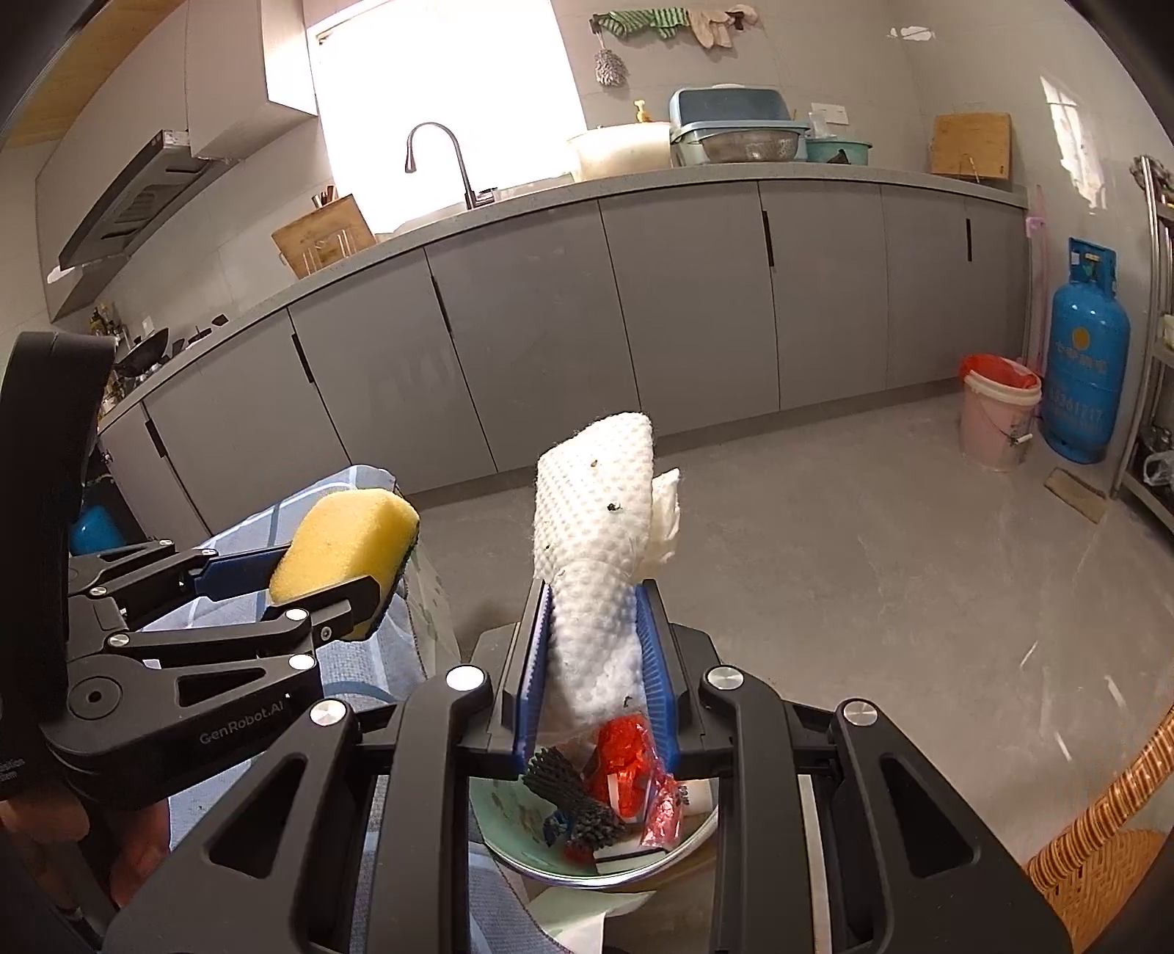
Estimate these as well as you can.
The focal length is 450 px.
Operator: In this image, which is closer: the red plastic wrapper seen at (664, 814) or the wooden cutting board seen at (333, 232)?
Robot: The red plastic wrapper
